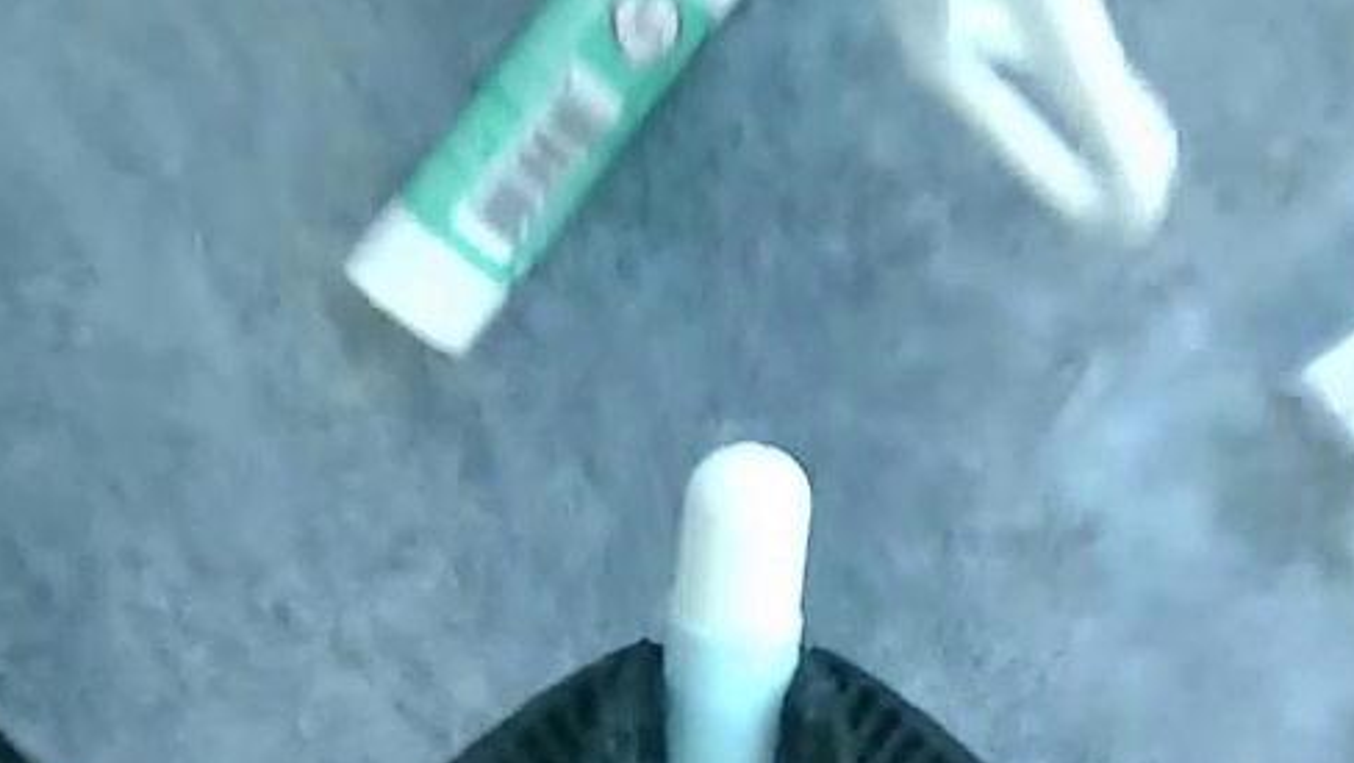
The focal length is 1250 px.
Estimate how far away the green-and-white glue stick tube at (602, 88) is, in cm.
16.7
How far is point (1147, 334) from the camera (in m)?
0.179
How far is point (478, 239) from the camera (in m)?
0.170
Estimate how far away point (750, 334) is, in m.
0.185
